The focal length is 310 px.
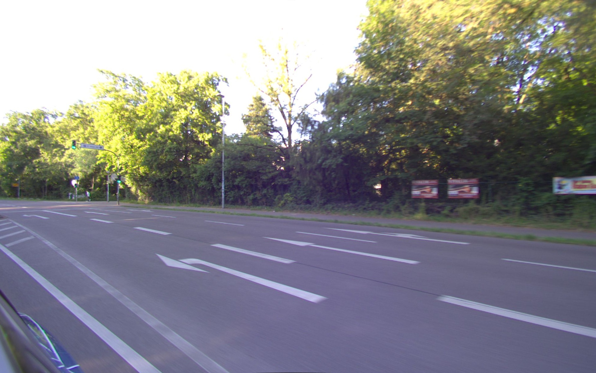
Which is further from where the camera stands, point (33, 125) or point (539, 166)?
point (33, 125)

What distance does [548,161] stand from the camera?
36.6ft

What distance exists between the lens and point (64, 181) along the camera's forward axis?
180 ft

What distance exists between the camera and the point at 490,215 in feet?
41.9

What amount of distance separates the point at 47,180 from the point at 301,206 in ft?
197

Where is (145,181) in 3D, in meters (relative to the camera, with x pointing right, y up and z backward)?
(-16.66, 0.40, -34.87)

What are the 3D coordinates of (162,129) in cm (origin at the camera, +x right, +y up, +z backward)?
(-1234, 510, -2912)

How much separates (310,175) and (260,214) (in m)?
4.04

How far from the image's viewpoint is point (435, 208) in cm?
1444

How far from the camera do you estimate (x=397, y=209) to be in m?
15.7

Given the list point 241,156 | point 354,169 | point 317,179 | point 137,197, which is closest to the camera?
point 354,169

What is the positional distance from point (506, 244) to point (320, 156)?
1059 cm

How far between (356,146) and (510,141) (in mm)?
6887

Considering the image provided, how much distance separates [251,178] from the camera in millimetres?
24075

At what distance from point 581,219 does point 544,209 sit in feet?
3.66

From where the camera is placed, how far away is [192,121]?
29.7 m

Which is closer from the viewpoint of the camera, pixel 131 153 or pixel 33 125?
pixel 131 153

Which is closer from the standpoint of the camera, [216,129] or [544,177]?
[544,177]

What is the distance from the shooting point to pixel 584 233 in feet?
30.1

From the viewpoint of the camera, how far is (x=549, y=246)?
284 inches

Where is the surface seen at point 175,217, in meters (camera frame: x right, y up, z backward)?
(-6.19, -1.63, -16.31)

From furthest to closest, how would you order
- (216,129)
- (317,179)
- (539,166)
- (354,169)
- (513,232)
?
(216,129) → (317,179) → (354,169) → (539,166) → (513,232)

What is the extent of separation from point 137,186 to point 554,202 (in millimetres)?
39419
